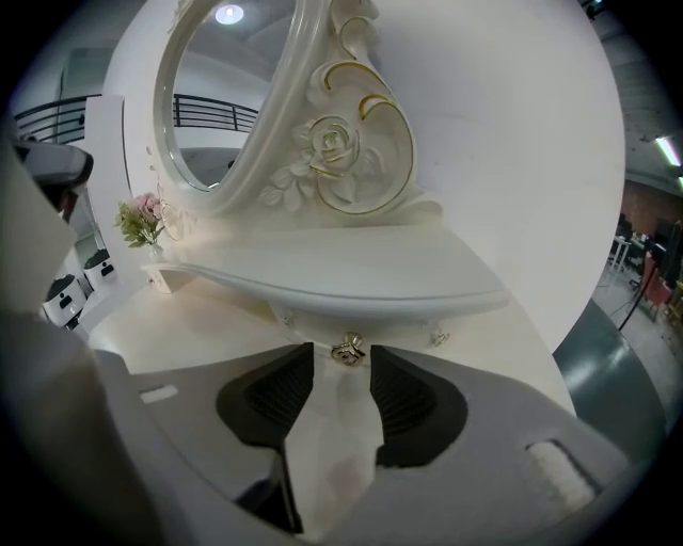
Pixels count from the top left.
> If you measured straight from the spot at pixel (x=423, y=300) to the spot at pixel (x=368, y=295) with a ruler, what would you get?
My estimate is 2.8 cm.
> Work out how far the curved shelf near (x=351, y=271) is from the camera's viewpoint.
Depth: 10.7 cm.
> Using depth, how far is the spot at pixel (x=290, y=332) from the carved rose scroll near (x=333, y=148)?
Close to 18.9 cm.
